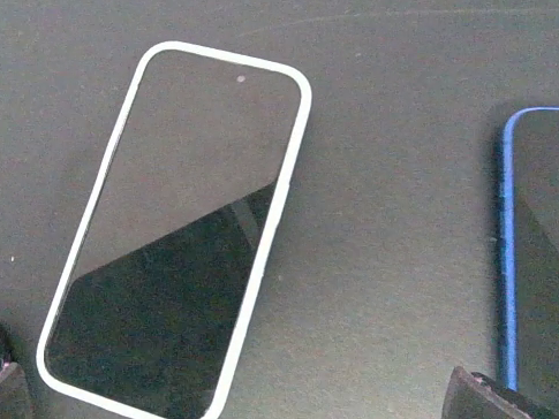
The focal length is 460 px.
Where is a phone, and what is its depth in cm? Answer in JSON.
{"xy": [149, 317], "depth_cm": 17.5}
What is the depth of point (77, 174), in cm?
20.1
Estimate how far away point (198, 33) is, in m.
0.208
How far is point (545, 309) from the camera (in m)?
0.169
